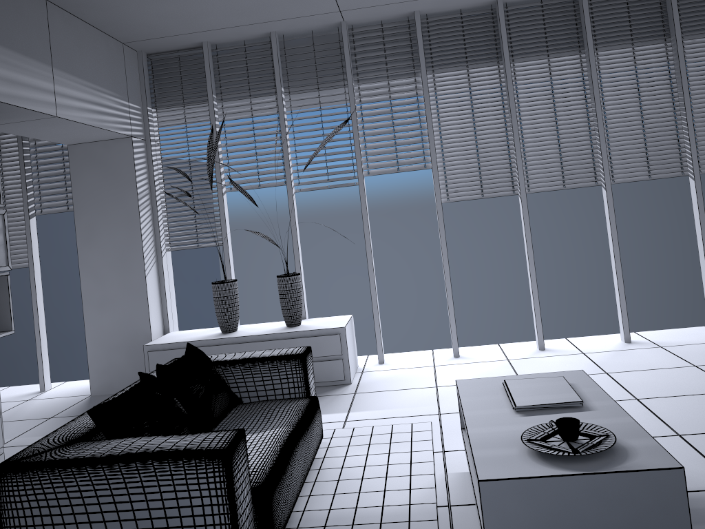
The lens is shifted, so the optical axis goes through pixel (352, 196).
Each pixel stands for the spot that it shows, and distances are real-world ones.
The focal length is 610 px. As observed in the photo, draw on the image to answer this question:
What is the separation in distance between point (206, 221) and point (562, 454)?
4.18 metres

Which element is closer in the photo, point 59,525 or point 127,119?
point 59,525

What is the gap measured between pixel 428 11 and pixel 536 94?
121 centimetres

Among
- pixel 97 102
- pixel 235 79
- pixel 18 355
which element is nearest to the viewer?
pixel 97 102

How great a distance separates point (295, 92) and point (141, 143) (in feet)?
4.82

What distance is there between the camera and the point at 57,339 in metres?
11.7

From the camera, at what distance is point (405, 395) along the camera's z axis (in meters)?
4.31

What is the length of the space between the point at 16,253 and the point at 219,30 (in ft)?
9.66

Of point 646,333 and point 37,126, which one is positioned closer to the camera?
point 37,126

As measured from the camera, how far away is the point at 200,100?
5.72 m

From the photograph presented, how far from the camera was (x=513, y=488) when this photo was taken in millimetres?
1982

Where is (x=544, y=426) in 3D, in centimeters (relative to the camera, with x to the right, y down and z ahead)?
(74, 88, 234)

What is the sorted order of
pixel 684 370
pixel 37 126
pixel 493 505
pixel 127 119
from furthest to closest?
pixel 127 119
pixel 37 126
pixel 684 370
pixel 493 505

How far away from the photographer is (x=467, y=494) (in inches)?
108

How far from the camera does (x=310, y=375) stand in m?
3.61

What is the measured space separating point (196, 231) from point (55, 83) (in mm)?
1903

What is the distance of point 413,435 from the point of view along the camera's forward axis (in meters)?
3.51

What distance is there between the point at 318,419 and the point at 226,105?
330 centimetres

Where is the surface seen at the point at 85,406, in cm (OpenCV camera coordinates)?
(-219, 172, 498)

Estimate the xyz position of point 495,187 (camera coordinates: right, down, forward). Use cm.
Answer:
(126, -9, 537)

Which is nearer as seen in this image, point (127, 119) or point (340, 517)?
point (340, 517)

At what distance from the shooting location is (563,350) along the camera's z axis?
5093 millimetres

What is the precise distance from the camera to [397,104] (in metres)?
5.48
